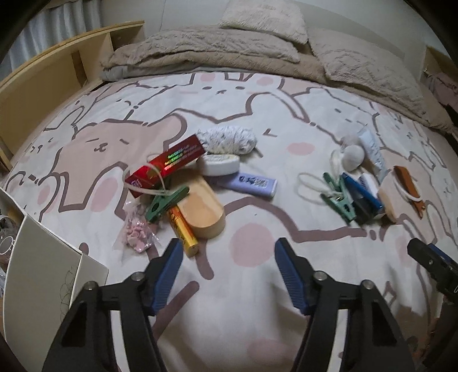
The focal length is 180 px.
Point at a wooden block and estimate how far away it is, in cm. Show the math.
Pixel: (202, 211)
Endpoints: (181, 212), (214, 192)
Span in the image = sqrt((214 - 181)^2 + (212 - 192)^2) = 39 px
Actual span ≈ 3.8 cm
Depth = focal length * actual span / span in the image = 180 * 3.8 / 39 = 17.5 cm
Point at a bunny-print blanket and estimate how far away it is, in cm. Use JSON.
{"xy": [229, 315], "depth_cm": 12.3}
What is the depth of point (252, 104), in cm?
32.7
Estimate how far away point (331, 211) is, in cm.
17.6
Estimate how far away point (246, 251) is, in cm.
16.0
